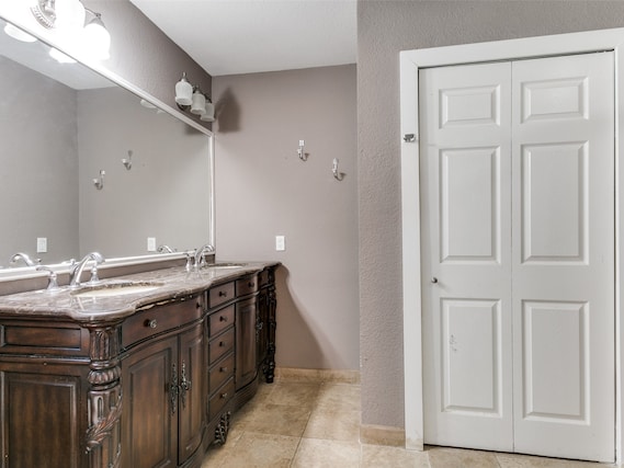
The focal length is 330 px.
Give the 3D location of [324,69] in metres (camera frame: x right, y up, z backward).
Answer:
(0.10, 1.33, -2.69)

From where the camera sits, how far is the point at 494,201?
1720mm

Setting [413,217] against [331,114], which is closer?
[413,217]

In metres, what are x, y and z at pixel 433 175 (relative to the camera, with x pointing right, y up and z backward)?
(0.65, 0.31, -1.76)

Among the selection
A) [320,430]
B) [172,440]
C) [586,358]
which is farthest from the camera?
[320,430]

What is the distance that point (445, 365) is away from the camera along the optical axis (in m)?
1.76

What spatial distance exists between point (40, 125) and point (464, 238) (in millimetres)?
2078

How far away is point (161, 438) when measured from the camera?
132 cm

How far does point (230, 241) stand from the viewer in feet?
9.24

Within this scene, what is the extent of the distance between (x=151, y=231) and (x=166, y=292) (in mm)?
1019

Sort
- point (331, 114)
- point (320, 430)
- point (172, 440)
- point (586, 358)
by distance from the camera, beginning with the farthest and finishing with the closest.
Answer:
point (331, 114) > point (320, 430) > point (586, 358) > point (172, 440)

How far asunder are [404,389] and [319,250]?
4.05ft

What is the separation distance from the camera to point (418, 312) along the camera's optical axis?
174 centimetres

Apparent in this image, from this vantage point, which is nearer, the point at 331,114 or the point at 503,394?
the point at 503,394

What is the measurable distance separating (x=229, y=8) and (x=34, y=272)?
5.77ft

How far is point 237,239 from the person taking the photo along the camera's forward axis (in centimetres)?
281

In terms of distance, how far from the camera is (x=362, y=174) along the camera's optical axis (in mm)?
1836

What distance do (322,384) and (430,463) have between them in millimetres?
1092

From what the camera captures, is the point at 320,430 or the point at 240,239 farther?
the point at 240,239

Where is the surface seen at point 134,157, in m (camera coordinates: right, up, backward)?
(-1.09, 0.47, -2.05)

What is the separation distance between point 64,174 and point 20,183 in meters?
0.22

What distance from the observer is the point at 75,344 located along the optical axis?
1.06m

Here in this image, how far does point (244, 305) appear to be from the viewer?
2176 millimetres
